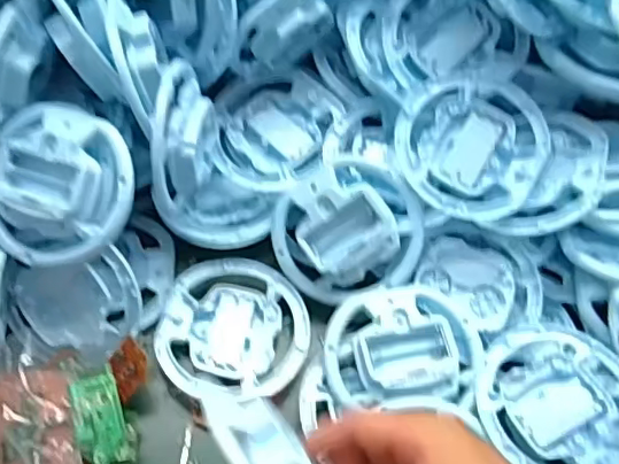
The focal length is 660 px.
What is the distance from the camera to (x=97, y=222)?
40.7 centimetres

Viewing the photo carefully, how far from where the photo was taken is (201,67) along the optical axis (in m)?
0.479

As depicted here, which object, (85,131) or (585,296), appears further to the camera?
(585,296)

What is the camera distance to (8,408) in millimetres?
376

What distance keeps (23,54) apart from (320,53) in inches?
8.74

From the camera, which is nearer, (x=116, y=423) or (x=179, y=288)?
(x=116, y=423)

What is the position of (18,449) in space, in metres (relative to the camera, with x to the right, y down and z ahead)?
(-0.168, 0.126, 0.371)

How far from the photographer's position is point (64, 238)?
0.401 metres

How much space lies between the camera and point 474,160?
0.471 meters

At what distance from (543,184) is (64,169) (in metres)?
0.319

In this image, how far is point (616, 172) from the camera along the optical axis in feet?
1.515

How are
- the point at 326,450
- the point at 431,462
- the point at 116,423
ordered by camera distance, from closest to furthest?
the point at 431,462, the point at 326,450, the point at 116,423

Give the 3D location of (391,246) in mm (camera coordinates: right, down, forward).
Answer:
(56, 10, 456)

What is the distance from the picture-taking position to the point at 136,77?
413 mm

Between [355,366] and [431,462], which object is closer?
[431,462]

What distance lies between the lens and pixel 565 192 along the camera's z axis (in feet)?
1.519

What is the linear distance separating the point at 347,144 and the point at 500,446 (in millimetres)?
229

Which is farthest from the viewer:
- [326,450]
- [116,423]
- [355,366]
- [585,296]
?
[585,296]

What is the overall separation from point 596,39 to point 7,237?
1.369ft

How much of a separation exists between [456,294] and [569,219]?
0.090 meters

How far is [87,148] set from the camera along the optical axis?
16.05 inches

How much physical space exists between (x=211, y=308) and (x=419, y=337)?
147mm

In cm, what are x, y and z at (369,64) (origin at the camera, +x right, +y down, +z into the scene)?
(4.3, -12.0, 47.6)
